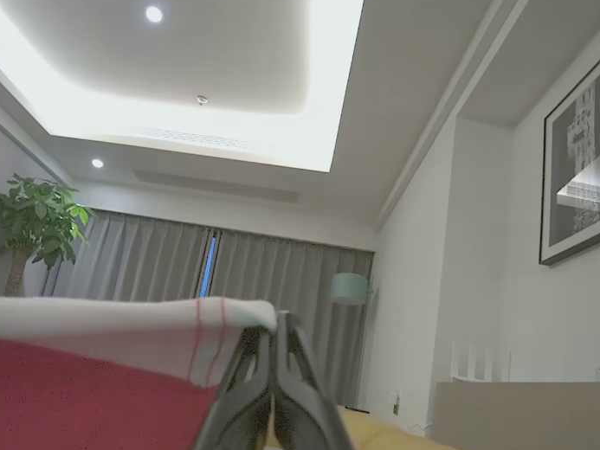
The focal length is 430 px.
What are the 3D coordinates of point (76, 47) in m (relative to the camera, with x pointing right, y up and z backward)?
(-1.287, 1.020, -2.532)

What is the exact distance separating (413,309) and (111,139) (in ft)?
8.100

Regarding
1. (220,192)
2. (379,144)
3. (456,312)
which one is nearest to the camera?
(456,312)

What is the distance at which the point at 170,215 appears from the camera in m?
3.945

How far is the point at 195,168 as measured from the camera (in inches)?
142.02

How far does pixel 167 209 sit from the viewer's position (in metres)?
3.968

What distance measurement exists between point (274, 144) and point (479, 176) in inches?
58.48

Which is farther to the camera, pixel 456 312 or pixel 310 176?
pixel 310 176

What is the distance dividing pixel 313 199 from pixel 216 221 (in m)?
0.914

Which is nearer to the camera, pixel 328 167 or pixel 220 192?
pixel 328 167

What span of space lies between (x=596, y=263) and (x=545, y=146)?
1.992 ft

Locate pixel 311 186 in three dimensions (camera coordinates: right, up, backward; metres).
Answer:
(0.085, 0.302, -3.580)

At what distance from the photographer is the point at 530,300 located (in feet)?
5.491

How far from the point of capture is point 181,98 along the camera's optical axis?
2.830 metres

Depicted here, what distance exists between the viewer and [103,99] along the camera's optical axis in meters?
2.952

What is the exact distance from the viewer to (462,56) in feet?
7.208

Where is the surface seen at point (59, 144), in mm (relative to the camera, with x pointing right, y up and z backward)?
(-2009, 670, -3558)

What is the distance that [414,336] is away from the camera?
6.996 ft

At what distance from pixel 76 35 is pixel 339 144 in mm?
1685

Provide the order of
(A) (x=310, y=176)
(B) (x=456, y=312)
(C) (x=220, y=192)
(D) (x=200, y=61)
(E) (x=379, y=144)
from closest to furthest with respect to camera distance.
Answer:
(B) (x=456, y=312), (D) (x=200, y=61), (E) (x=379, y=144), (A) (x=310, y=176), (C) (x=220, y=192)

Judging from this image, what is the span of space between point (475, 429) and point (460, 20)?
5.520 feet

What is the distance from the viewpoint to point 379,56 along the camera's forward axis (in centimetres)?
228.3

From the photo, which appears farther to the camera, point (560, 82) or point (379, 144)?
point (379, 144)
